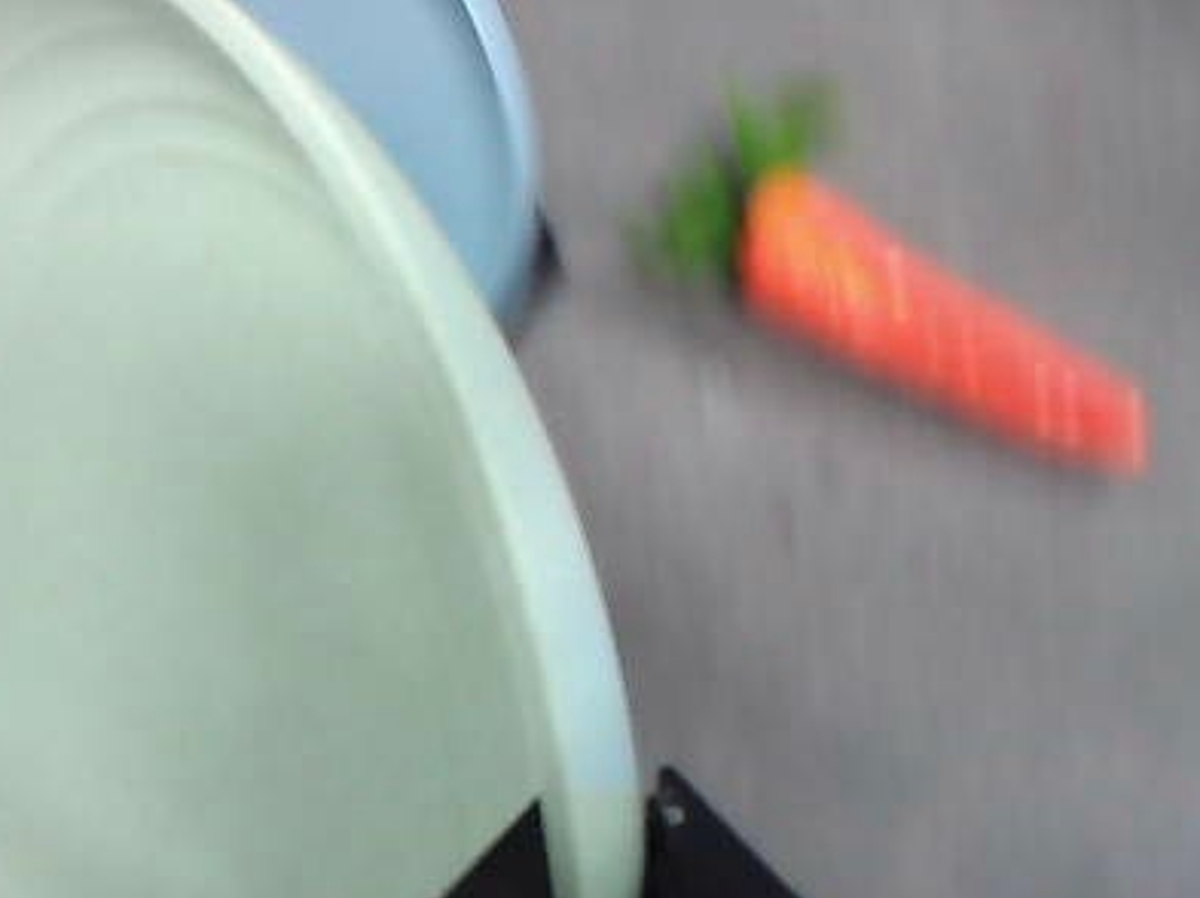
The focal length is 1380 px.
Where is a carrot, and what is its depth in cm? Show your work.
Location: (829, 276)
Endpoints: (700, 157), (1140, 396)
Apparent span = sqrt((1140 - 700)**2 + (396 - 157)**2) = 501 px
Physical span ~ 17.7 cm
Depth = focal length * physical span / apparent span = 1380 * 17.7 / 501 = 48.8 cm
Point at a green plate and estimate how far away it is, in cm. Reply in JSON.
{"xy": [184, 627], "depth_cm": 18.9}
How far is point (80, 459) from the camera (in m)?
0.20
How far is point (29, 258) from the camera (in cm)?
19.1
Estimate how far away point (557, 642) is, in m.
0.10
